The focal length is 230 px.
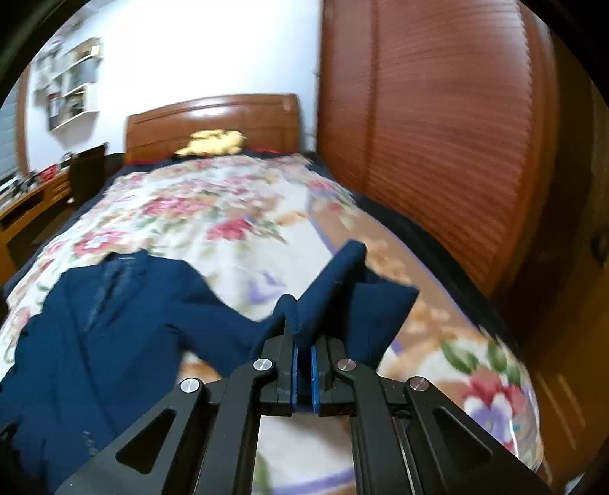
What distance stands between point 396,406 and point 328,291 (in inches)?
2.28

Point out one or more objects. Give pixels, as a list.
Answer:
- floral bedspread [228,213]

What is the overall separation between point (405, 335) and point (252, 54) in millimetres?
1987

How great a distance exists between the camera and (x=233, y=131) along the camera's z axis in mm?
1523

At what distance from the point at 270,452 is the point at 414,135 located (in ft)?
2.28

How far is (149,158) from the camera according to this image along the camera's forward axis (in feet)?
4.70

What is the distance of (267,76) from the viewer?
4.727 ft

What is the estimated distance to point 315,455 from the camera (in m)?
0.17

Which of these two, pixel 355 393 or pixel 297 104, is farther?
pixel 297 104

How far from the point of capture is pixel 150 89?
123.6 cm

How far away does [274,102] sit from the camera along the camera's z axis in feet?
5.02

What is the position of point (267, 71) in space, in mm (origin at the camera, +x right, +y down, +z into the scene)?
(-264, -1365, 1424)

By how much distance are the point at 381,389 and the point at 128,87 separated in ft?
7.27

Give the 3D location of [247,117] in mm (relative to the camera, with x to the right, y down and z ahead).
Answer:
(-402, -988, 1522)

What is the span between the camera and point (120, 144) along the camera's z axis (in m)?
1.34

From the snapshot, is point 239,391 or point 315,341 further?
point 315,341

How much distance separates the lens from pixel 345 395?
0.07m

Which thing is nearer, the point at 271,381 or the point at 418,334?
the point at 271,381
